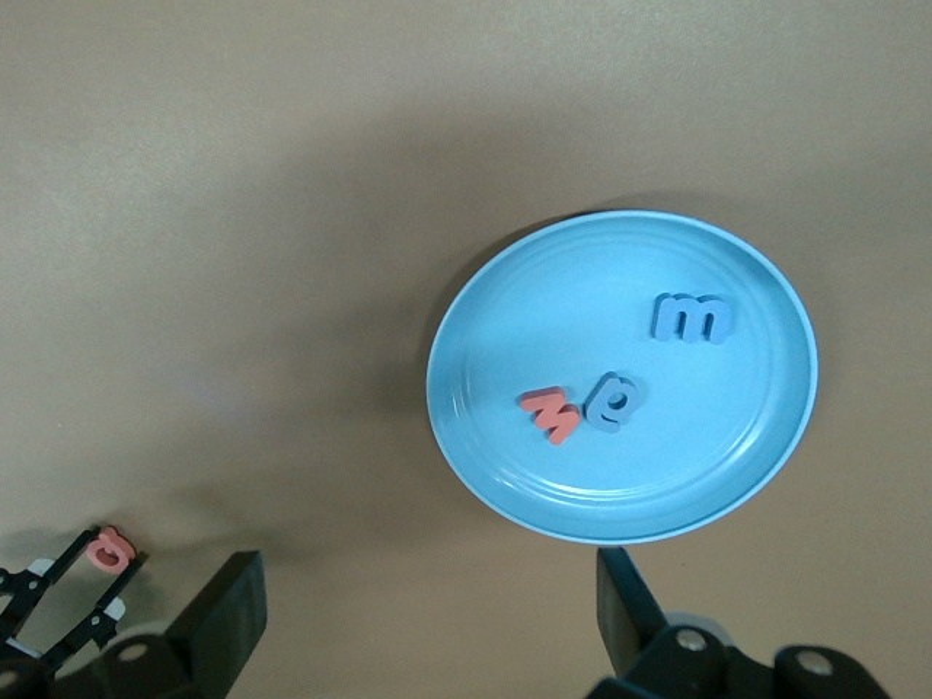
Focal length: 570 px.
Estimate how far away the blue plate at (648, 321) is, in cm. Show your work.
Physical span ≈ 19.4 cm
Edge pixels: (427, 377), (816, 377)
Span in pixels = 816 - 427 = 389 px
Depth = focal length × physical span / span in pixels = 570 × 19.4 / 389 = 28.4 cm
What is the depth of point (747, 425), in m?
0.31
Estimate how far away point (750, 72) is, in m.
0.24
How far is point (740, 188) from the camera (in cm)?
26.6
